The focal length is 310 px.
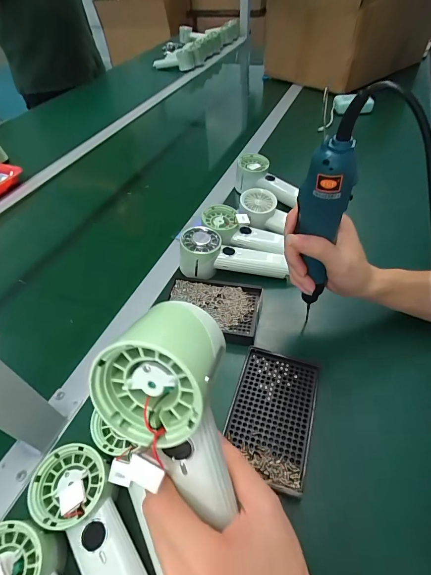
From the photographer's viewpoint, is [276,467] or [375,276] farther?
[375,276]

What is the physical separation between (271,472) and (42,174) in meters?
0.85

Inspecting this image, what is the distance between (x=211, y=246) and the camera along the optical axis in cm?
47.9

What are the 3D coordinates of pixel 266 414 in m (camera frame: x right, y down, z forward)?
(0.057, 0.142, 0.352)

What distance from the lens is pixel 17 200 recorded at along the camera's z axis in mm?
778

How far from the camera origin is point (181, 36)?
1.44m

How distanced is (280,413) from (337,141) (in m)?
0.28

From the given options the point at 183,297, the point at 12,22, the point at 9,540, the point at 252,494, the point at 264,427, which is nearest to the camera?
the point at 252,494

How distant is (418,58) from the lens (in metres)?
1.04

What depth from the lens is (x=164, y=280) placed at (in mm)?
505

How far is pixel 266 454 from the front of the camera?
323 millimetres

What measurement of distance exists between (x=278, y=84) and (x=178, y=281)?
970mm

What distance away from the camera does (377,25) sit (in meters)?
0.83

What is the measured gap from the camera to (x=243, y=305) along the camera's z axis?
17.83 inches

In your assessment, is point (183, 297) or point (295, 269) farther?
point (183, 297)

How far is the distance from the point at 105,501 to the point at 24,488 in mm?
114

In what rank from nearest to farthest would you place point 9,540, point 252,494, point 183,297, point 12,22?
point 252,494 → point 9,540 → point 183,297 → point 12,22

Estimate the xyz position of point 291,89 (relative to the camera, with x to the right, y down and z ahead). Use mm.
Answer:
(228, -595, 947)

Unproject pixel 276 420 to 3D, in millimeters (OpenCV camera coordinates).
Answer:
(68, 147, 347)

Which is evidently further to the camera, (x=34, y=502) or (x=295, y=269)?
(x=295, y=269)

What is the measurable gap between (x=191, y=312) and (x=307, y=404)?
9.08 inches

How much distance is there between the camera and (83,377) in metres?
0.41

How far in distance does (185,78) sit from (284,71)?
1.162 ft
